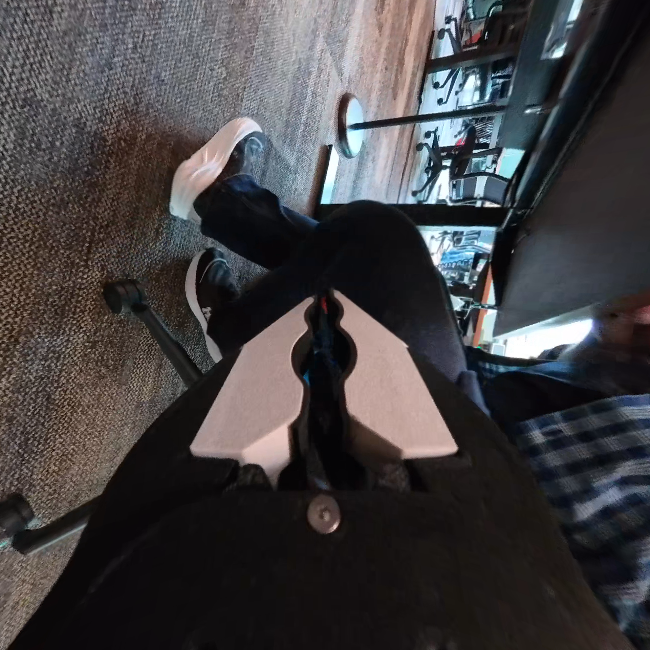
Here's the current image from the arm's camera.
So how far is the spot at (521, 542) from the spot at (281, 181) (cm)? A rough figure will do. 102 cm
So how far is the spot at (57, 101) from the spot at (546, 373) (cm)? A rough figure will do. 83 cm
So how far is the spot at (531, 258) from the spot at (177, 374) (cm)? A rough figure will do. 88 cm
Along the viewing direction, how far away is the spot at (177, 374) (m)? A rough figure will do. 0.69 m
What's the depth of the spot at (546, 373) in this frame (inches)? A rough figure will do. 15 in
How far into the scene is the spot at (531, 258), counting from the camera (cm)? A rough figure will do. 61 cm
